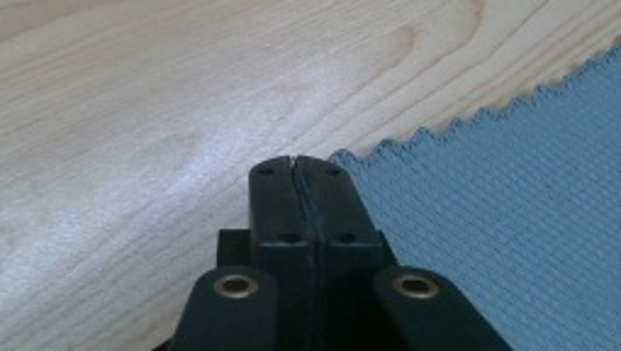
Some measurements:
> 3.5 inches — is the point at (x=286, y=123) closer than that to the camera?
no
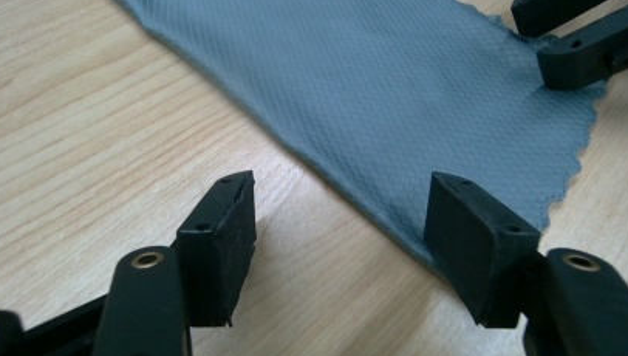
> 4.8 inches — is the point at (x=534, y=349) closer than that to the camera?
yes
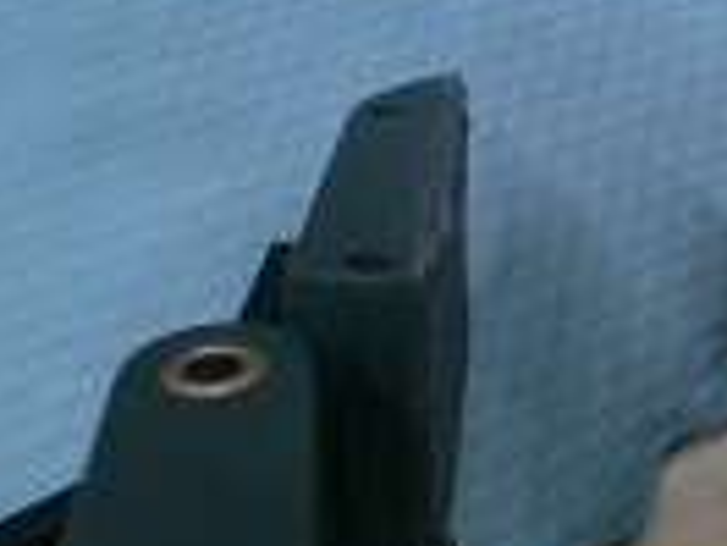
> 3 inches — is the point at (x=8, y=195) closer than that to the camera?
no
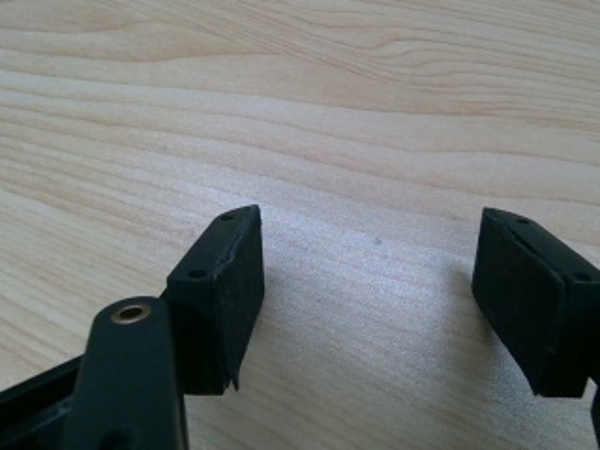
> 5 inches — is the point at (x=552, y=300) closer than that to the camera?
yes
